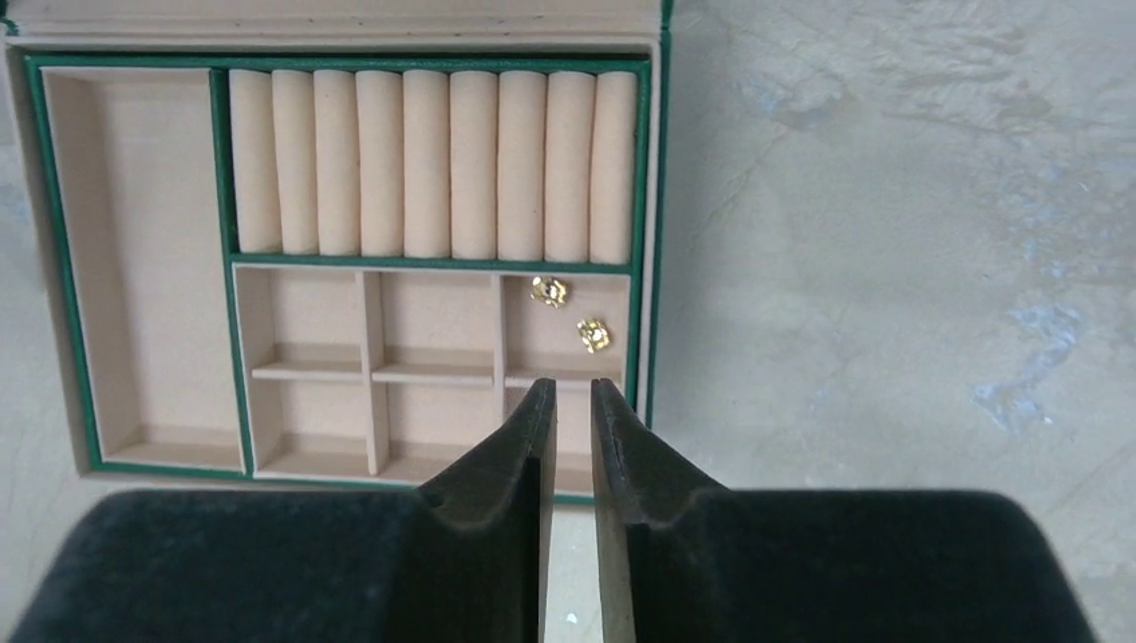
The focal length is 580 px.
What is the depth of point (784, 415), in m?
0.263
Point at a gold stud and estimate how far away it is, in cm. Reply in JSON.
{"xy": [594, 331], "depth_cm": 21.8}
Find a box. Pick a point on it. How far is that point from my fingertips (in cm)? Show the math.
Where the fingertips would meet: at (572, 390), depth ≈ 15.0 cm
Box: at (324, 367), depth ≈ 22.0 cm
Ahead = object depth − fingertip depth = 22.0 − 15.0 = 7.0 cm
Right of the fingertips ≈ -9.5 cm
Down from the fingertips ≈ -0.1 cm
Straight-line distance = √(ahead² + right² + down²) = √(7.0² + (-9.5)² + (-0.1)²) = 11.8 cm
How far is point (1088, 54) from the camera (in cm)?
22.3
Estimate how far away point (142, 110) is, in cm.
21.2
